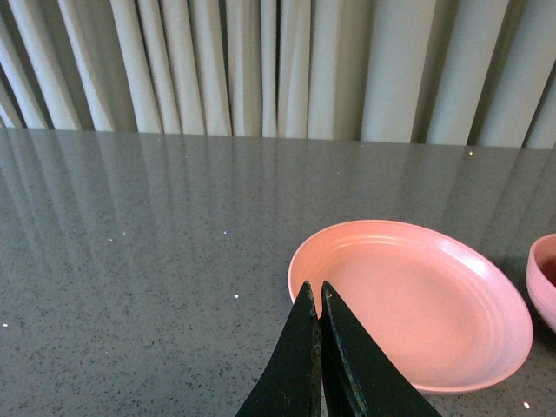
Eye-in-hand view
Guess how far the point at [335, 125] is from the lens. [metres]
roughly 0.679 metres
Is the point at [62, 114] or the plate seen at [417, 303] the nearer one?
the plate seen at [417, 303]
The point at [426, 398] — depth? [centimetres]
roughly 23.7 centimetres
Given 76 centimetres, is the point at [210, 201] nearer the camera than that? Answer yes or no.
yes
